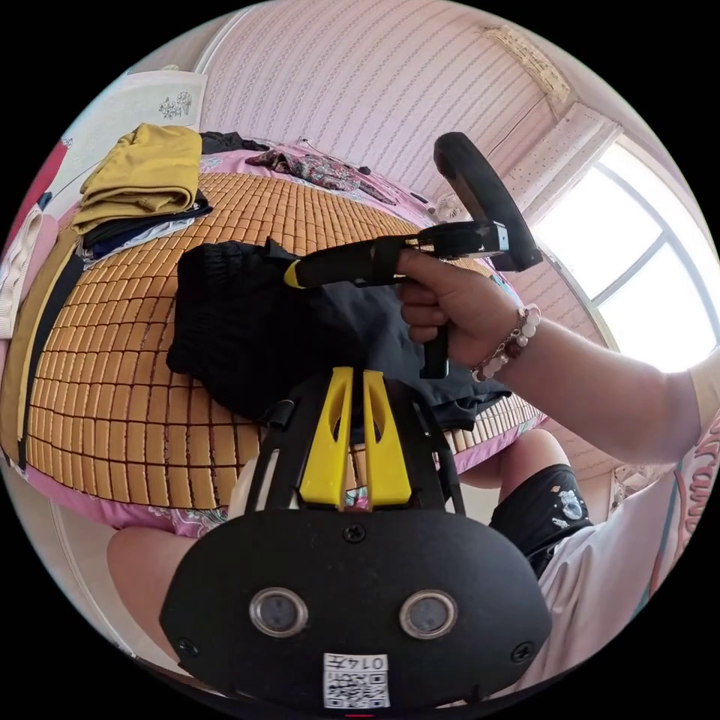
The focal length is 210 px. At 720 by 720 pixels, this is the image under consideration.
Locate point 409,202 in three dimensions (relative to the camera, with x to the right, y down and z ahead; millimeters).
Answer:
(286, -1006, 1034)

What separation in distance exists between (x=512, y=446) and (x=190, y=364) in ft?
2.114

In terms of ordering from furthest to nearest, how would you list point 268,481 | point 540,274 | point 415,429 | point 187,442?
point 540,274 → point 187,442 → point 415,429 → point 268,481

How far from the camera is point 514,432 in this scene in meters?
0.420

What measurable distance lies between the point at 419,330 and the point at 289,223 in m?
0.401

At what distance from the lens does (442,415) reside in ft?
0.929

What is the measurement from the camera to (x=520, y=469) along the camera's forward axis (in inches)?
14.01

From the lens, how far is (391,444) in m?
0.077

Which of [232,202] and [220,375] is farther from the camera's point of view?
[232,202]

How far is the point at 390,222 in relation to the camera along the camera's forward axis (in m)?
0.651

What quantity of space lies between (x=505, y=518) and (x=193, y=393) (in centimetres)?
51.4

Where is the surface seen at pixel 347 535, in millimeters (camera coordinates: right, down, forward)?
(-4, 45, 47)

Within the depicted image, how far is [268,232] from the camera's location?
33.8cm

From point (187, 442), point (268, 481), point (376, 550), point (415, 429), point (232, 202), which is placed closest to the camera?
point (376, 550)

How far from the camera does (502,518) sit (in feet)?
0.928

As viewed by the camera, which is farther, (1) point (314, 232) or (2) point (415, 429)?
(1) point (314, 232)

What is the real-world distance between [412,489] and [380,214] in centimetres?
85.4

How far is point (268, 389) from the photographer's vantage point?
0.635 feet

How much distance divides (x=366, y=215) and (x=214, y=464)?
0.750 metres

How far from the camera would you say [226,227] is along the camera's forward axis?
29.6 centimetres

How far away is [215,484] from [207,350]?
0.421ft

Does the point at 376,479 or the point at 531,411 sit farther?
the point at 531,411

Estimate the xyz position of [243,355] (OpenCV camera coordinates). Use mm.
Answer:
(-118, -12, 190)
